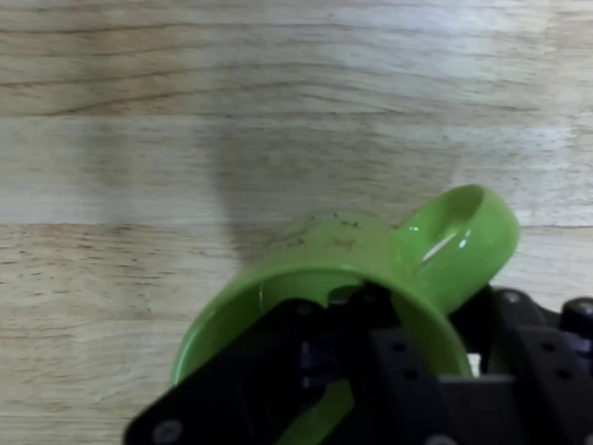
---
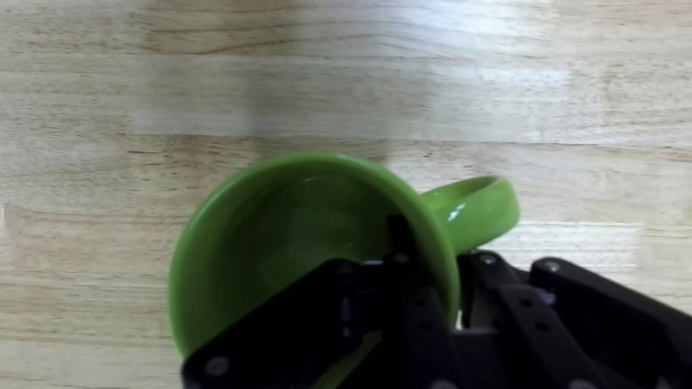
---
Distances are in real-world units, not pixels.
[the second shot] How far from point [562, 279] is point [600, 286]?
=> about 9 mm
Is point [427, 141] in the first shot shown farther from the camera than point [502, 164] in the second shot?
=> no
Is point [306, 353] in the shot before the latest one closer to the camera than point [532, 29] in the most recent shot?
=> yes
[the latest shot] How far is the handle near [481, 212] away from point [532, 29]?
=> about 148 mm
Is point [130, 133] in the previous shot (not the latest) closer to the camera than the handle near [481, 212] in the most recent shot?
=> no
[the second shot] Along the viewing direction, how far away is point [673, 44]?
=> about 237 mm
